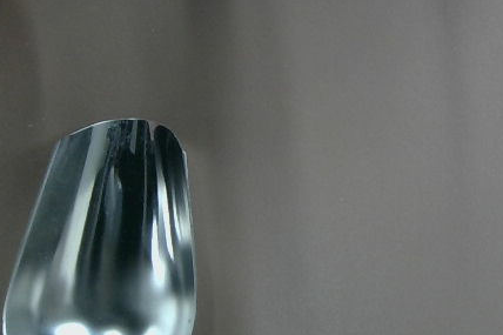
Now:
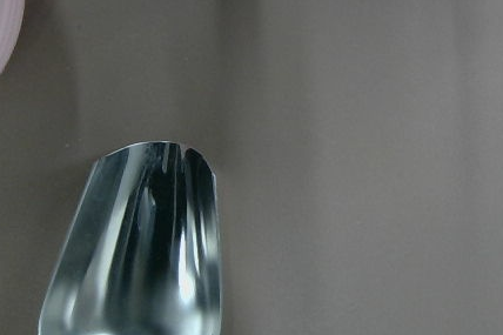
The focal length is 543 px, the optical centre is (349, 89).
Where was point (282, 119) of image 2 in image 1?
[258, 92]
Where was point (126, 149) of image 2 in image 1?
[90, 128]
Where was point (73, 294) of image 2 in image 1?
[39, 280]
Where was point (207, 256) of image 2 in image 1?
[180, 238]
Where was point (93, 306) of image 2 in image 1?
[61, 292]
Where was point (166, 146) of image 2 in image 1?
[134, 123]
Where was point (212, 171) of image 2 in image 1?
[182, 148]
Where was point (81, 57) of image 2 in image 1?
[41, 31]
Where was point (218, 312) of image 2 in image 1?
[192, 295]
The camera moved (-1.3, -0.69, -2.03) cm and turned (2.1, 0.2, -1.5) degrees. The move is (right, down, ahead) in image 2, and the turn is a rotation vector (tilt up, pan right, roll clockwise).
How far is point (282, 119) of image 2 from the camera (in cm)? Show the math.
In image 1: (258, 92)
Lens distortion: small
Corrected for the turn = (258, 92) rotated by (-2.1, -0.2, 1.5) degrees = (256, 110)
Parallax in x = 256 - 282 = -26 px
Pixels from centre = 256 - 349 = -93 px
Depth = (focal length × move right - pixels from centre × move ahead) / parallax = (543 × (-1.3) - (-93) × (-2.03)) / (-26) = (-705.9 - 188.79) / (-26) = -894.69 / (-26) = 34.4 cm
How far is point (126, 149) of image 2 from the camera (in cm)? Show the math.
In image 1: (90, 128)
Lens distortion: small
Corrected for the turn = (90, 128) rotated by (-2.1, -0.2, 1.5) degrees = (86, 141)
Parallax in x = 86 - 126 = -40 px
Pixels from centre = 86 - 349 = -263 px
Depth = (focal length × move right - pixels from centre × move ahead) / parallax = (543 × (-1.3) - (-263) × (-2.03)) / (-40) = (-705.9 - 533.89) / (-40) = -1239.79 / (-40) = 31.0 cm
